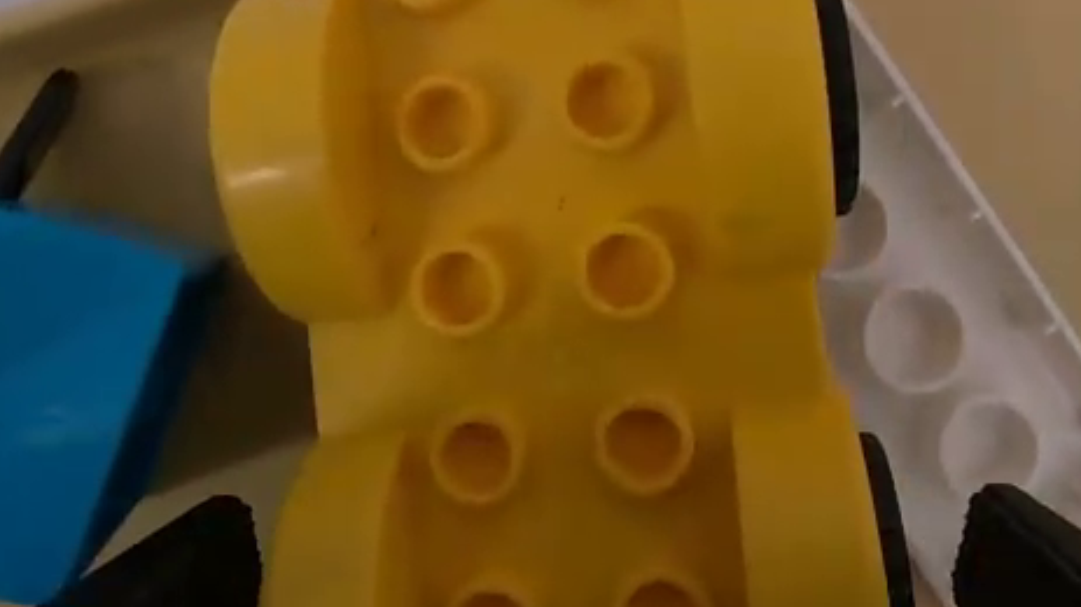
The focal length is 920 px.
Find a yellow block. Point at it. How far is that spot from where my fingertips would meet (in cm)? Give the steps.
Where the fingertips would meet: at (613, 542), depth ~ 9.5 cm
Yellow block: at (519, 120), depth ~ 8.0 cm
Forward = object depth - fingertip depth = 8.0 - 9.5 = -1.5 cm
Right of the fingertips ~ -0.8 cm
Down from the fingertips ~ -4.3 cm
Total distance = sqrt(forward**2 + right**2 + down**2) = sqrt((-1.5)**2 + (-0.8)**2 + (-4.3)**2) = 4.6 cm
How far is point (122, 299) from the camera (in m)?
0.083
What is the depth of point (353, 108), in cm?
7.7
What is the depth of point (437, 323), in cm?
7.8
